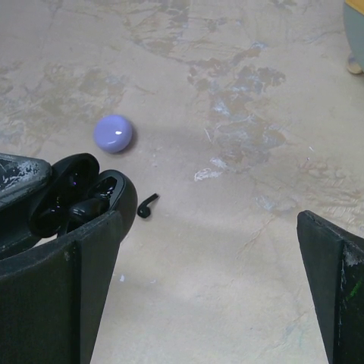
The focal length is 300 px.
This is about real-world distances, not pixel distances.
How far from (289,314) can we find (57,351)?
0.847ft

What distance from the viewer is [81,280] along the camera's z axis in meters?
0.108

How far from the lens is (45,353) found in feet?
0.288

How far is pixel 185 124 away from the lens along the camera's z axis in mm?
379

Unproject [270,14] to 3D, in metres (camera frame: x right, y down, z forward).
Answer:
(0.120, -0.228, 0.394)

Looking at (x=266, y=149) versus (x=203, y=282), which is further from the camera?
(x=266, y=149)

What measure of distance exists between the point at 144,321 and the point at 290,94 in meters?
0.313

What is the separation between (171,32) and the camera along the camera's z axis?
42.7 cm

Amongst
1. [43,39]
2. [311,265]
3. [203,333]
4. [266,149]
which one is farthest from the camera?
[43,39]

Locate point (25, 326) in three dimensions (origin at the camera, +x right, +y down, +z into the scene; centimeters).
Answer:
(-3.9, 3.6, 7.8)

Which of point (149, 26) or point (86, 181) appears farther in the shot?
point (149, 26)

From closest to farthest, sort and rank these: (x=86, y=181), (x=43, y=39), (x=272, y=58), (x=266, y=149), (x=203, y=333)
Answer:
1. (x=86, y=181)
2. (x=203, y=333)
3. (x=266, y=149)
4. (x=272, y=58)
5. (x=43, y=39)

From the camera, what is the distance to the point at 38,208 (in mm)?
146

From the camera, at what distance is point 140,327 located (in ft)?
1.065

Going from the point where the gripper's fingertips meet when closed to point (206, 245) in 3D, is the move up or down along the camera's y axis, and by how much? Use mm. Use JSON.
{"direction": "down", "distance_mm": 53}

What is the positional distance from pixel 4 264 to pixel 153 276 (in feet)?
0.858

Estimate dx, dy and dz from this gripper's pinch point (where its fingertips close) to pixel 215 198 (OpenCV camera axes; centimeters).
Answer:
(2.6, 0.1, 19.4)

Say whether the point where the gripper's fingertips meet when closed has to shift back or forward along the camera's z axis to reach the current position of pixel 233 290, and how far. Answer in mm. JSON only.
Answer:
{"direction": "forward", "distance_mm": 161}

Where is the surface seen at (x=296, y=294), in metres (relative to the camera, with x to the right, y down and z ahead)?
(0.117, 0.115, 0.293)

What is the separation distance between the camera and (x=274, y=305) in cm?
29.6

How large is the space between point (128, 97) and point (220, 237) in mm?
227

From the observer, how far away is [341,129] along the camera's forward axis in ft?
1.070

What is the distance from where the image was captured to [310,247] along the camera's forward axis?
12.7cm

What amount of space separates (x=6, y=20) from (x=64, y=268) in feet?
1.866

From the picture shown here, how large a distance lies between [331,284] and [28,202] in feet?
0.460

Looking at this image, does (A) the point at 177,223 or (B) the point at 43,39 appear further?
(B) the point at 43,39

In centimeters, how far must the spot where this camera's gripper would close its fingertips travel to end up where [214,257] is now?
18.9
